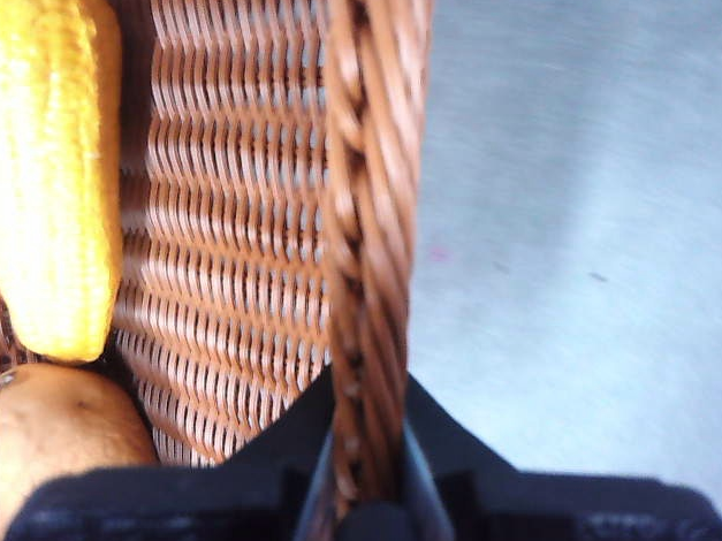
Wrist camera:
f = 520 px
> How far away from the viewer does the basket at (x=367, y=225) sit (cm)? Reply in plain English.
The camera is 9 cm from the basket at (x=367, y=225).
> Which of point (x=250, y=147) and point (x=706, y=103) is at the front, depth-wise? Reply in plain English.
The closer one is point (x=250, y=147).
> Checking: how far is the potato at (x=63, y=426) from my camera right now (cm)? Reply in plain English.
Depth: 19 cm.
